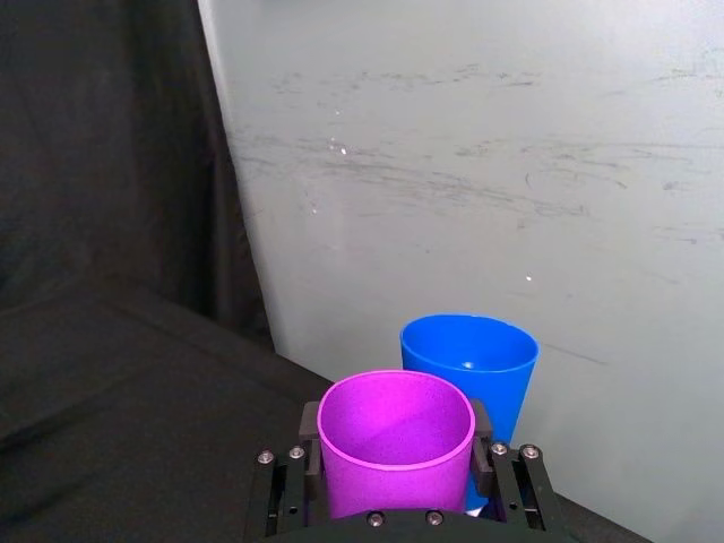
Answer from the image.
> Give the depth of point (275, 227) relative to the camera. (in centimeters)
92.4
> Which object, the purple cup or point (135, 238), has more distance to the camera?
point (135, 238)
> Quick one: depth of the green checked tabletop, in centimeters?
Not found
